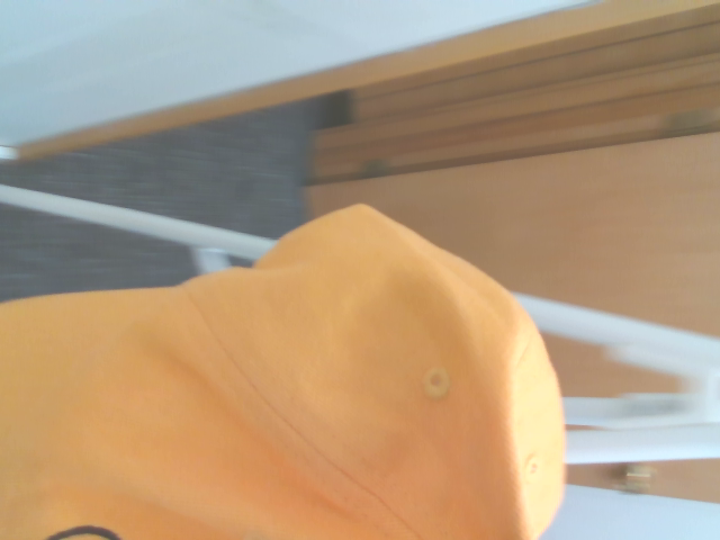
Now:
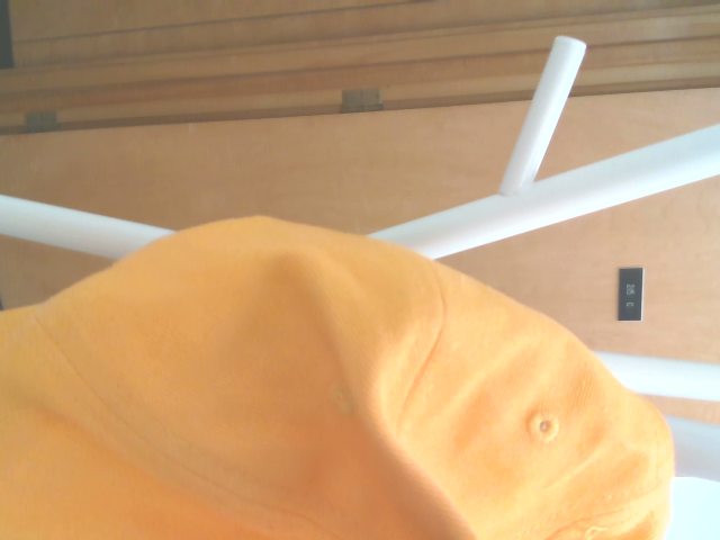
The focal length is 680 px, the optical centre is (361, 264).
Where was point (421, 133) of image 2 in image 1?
out of view
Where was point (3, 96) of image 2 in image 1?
[343, 148]
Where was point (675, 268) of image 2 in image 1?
out of view
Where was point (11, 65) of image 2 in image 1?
[349, 121]
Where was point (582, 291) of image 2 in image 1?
out of view
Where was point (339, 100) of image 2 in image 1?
[660, 125]
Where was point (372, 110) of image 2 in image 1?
[698, 133]
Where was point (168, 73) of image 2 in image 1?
[484, 116]
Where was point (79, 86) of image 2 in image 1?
[406, 134]
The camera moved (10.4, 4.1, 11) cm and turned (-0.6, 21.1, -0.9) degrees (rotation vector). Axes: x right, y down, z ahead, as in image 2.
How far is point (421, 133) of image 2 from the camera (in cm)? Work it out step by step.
In image 1: out of view, so can't triangulate
Depth by eye ≈ 127.5 cm
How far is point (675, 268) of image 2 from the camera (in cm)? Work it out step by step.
In image 1: out of view, so can't triangulate
Depth by eye ≈ 129.1 cm
